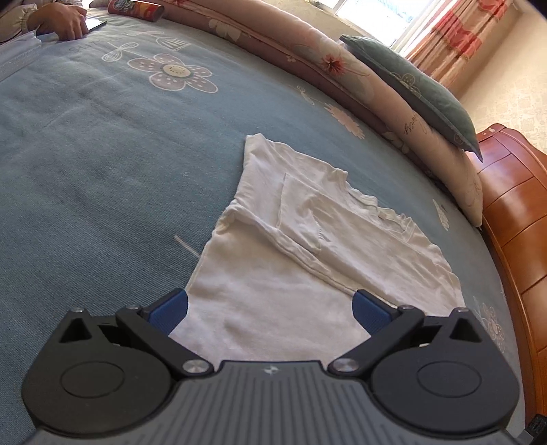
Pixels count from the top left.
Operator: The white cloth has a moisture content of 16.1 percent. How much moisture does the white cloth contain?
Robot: The white cloth has a moisture content of 16.1 percent.
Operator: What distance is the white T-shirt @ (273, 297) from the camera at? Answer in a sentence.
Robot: That's 8.1 inches.
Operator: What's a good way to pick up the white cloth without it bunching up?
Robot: Pinch an edge and lift slowly
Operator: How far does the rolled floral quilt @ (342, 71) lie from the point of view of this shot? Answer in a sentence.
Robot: It's 26.8 inches away.
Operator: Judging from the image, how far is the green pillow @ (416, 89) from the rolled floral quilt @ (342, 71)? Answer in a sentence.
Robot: The distance is about 12.9 inches.
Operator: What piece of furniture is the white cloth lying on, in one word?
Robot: Bed
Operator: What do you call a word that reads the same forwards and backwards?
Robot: A word that reads the same both ways is called a palindrome.
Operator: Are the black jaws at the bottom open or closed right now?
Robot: They're open
